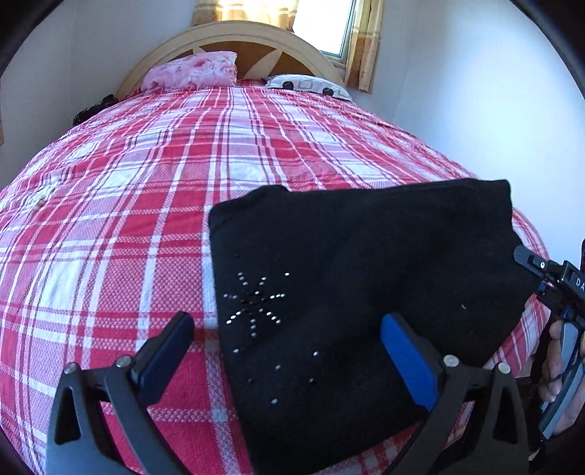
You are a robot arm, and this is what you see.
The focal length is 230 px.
Work out how far the white spotted pillow seen at <310, 86> is from the camera's viewpoint.
1.134 meters
Of the red plaid bed seen at <109, 219> and the pink pillow seen at <193, 71>, which sits deeper in the scene?
The pink pillow
Can you see whether the point at <409, 421> or the point at <169, 100> is farther from the camera?
The point at <169, 100>
Does the point at <195, 106> appear closer to the camera than the point at <175, 415> in this picture? Reply YES or NO.
NO
Answer this for the image: the point at <464, 143> closer to the camera than the point at <200, 332>? Reply YES or NO.
NO
What's the depth of the point at <217, 318> in this frame?
0.108 meters
Report the point-to-point distance between the point at <175, 415> and the red plaid bed seen at <109, 219>.
0.172 meters
